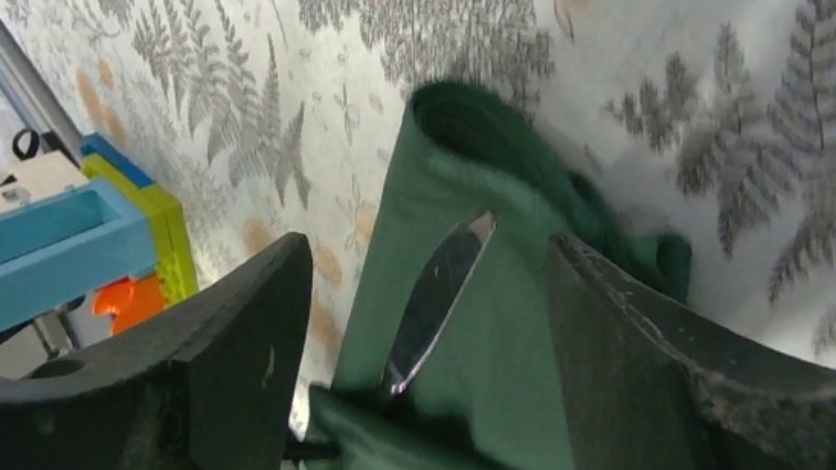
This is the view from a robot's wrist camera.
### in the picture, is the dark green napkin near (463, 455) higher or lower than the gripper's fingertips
lower

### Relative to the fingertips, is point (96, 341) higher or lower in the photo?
lower

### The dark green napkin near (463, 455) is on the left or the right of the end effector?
right

